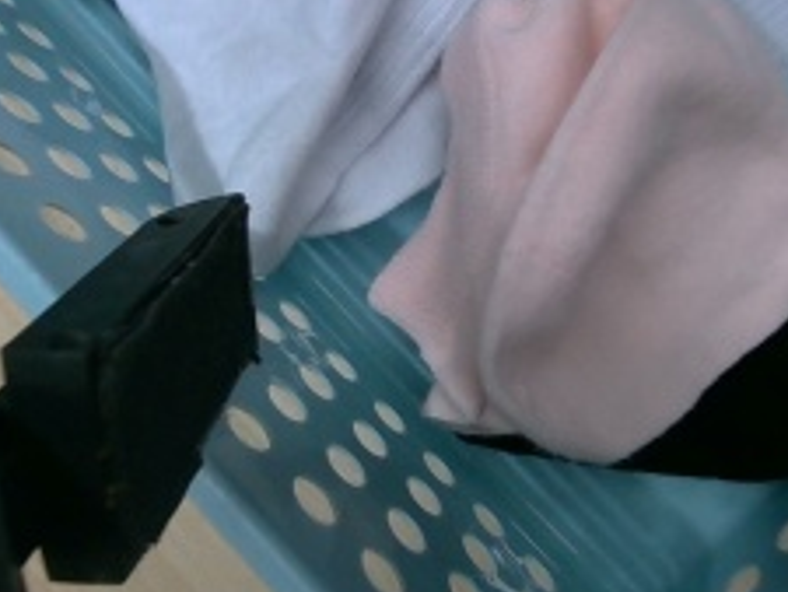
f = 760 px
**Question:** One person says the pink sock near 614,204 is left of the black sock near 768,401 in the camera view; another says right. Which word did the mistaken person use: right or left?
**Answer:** right

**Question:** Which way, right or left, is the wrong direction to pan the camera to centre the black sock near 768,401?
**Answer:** left

